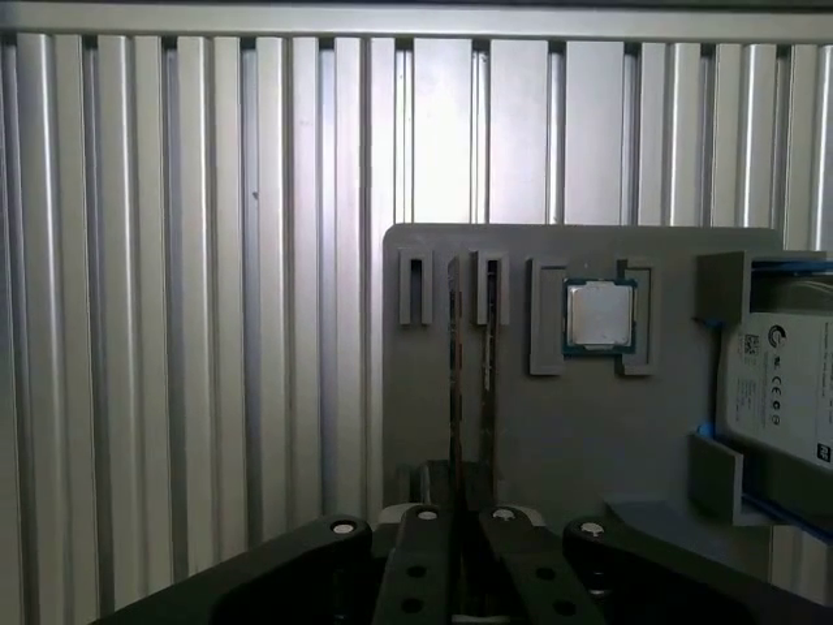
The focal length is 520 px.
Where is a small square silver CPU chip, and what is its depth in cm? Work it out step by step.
Pixel: (600, 305)
Opposite edges: (600, 280), (600, 352)
Apparent size = 352 - 280 = 72 px
Actual size ≈ 3.5 cm
Depth = focal length * actual size / apparent size = 520 * 3.5 / 72 = 25.3 cm
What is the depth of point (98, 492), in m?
0.271
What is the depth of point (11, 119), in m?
0.259
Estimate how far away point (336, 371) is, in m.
0.268
